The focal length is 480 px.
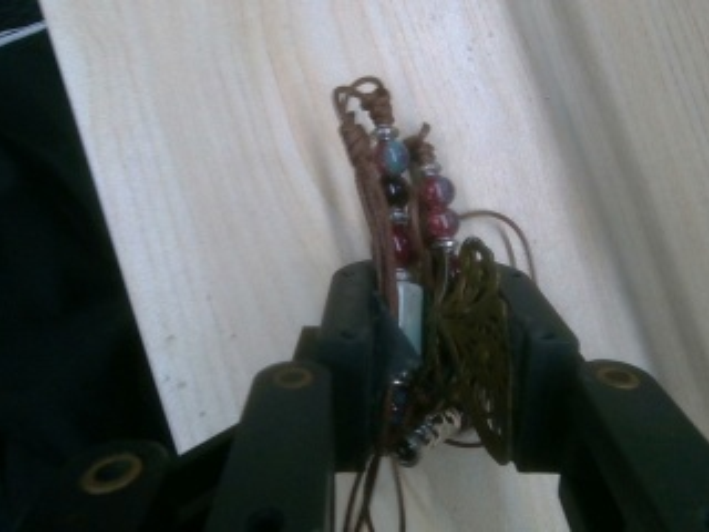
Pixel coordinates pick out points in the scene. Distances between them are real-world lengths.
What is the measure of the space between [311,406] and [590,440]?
37 millimetres

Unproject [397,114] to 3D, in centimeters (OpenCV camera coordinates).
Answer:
(1.0, -3.5, 11.2)

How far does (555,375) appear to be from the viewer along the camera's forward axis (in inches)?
2.76

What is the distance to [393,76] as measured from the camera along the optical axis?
0.11 meters

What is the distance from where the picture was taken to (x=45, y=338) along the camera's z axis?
20.1 cm

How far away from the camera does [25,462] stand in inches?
7.67

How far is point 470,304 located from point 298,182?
0.169 feet

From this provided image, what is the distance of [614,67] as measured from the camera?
109 mm

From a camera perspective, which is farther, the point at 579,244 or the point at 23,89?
the point at 23,89

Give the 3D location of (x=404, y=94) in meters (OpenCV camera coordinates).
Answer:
(0.012, -0.040, 0.112)

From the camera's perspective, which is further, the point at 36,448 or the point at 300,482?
the point at 36,448

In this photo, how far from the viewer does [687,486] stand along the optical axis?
4.8 cm

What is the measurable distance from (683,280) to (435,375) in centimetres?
6.9

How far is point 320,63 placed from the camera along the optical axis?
113 mm

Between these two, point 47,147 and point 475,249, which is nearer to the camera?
point 475,249

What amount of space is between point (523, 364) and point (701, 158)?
0.256 ft

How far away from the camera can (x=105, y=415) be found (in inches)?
7.73

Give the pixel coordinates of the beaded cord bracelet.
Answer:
[422, 275]
